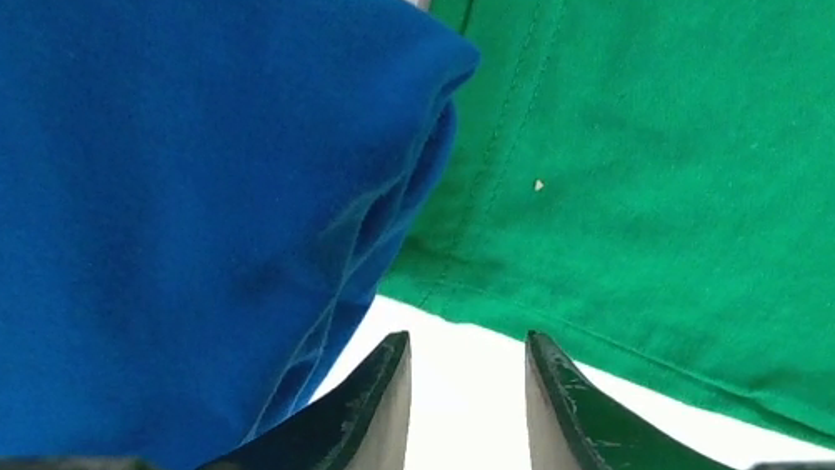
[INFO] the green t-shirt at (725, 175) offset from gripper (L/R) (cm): right: 7
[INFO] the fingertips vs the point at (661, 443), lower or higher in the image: higher
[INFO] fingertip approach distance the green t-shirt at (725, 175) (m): 0.04
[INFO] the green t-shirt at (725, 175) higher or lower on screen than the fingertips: higher
